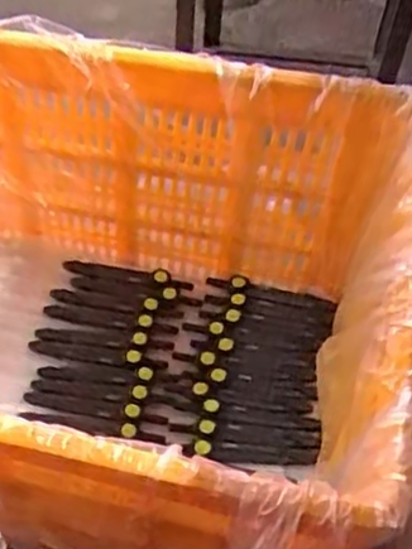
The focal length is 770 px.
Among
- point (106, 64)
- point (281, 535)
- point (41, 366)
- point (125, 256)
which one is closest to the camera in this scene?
point (281, 535)

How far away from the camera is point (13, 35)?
0.655 meters

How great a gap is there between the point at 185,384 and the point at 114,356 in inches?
2.92

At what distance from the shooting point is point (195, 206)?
2.436 feet

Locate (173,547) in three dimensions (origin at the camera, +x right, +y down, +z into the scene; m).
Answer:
(-0.022, 0.186, 0.508)

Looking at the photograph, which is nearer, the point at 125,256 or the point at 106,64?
the point at 106,64

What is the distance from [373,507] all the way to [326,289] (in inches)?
15.43

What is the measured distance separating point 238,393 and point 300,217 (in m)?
0.170

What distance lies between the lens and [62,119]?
69.7 centimetres

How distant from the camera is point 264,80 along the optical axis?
0.618 m

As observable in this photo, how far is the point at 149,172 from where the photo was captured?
72.4cm

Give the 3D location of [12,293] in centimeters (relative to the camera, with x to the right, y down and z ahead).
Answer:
(-20.2, 2.0, 78.0)

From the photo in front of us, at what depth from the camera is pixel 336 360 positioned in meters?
0.582

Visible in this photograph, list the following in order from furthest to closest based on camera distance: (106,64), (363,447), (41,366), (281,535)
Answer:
1. (41,366)
2. (106,64)
3. (363,447)
4. (281,535)

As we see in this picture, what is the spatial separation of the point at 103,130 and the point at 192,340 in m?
0.214

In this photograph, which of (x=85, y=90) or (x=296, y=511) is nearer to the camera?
(x=296, y=511)

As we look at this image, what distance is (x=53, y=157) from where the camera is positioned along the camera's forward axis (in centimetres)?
72.6

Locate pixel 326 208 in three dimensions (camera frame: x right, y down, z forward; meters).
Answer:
(0.103, -0.055, 0.708)

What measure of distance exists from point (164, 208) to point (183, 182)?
4.2 centimetres

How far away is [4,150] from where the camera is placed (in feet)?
2.407

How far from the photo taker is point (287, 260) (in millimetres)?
781

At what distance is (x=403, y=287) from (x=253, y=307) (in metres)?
0.285
